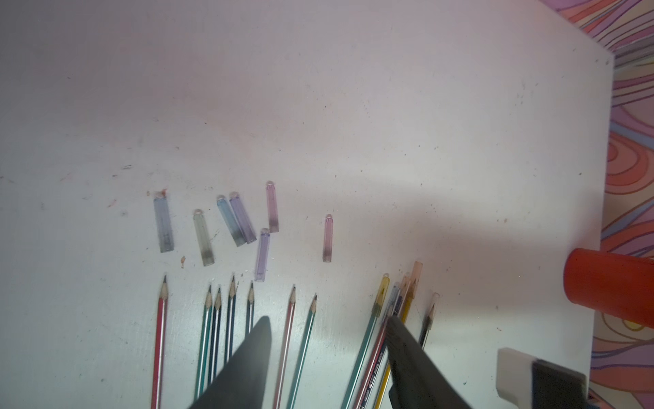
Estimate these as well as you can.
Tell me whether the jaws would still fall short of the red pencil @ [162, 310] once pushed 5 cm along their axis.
yes

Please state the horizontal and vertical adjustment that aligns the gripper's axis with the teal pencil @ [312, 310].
left by 1.9 cm, down by 13.6 cm

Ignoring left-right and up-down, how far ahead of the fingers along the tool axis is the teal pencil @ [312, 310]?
12.0 cm

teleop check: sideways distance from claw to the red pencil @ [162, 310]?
left by 15.3 cm

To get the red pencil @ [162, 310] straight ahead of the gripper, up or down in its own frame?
down

